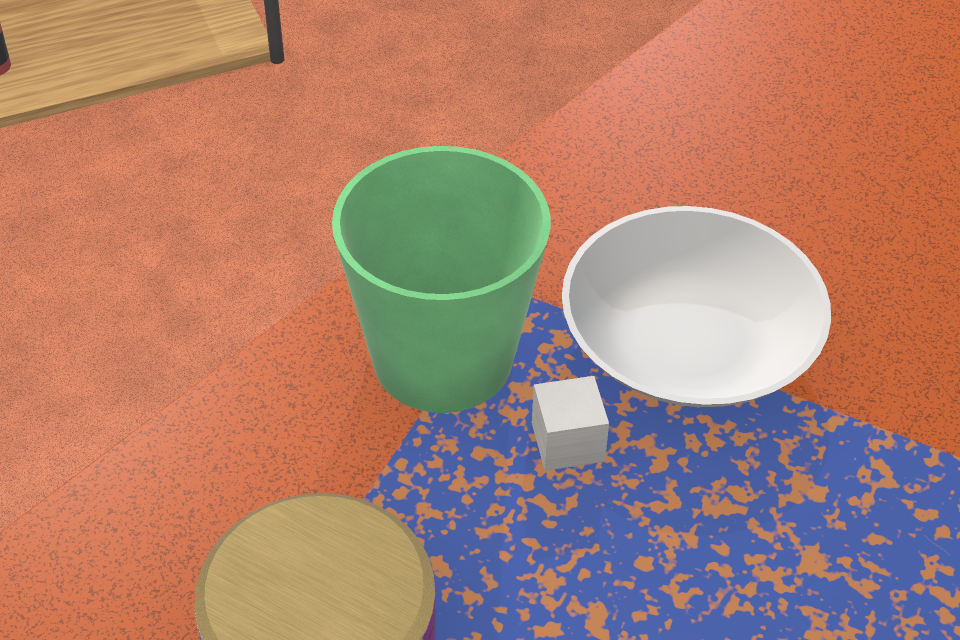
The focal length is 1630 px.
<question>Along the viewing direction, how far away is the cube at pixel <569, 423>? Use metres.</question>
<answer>0.64 metres.</answer>
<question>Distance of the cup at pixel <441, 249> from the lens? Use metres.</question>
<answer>0.69 metres.</answer>
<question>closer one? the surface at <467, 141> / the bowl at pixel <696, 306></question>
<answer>The bowl at pixel <696, 306>.</answer>
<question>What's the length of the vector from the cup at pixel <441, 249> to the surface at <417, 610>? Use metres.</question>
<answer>0.18 metres.</answer>
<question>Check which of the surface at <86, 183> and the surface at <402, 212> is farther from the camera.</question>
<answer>The surface at <86, 183>.</answer>
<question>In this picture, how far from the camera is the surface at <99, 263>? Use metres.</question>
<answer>1.97 metres.</answer>
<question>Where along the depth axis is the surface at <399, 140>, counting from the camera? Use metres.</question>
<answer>2.12 metres.</answer>
